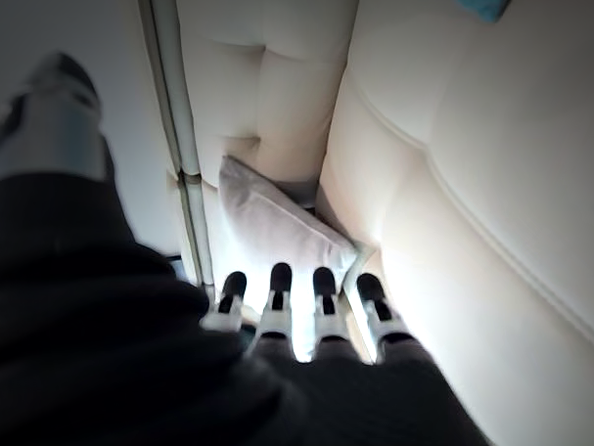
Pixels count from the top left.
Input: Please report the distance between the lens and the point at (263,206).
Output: Maybe 62.1 cm.
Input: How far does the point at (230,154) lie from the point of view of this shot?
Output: It's roughly 69.2 cm from the lens.
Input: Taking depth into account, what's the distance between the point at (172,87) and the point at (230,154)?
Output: They're about 18.6 cm apart.
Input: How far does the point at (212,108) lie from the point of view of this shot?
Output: Roughly 61.9 cm from the viewpoint.
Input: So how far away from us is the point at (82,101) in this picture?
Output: Its depth is about 10.8 cm.
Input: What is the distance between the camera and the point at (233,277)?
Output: Looks like 15.3 cm.
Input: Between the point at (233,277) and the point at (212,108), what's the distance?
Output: It's about 56.0 cm.
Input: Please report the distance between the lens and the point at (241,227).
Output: It's roughly 64.5 cm from the lens.
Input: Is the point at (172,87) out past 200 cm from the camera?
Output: No.
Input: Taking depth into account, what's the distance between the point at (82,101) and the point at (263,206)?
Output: approx 51.3 cm
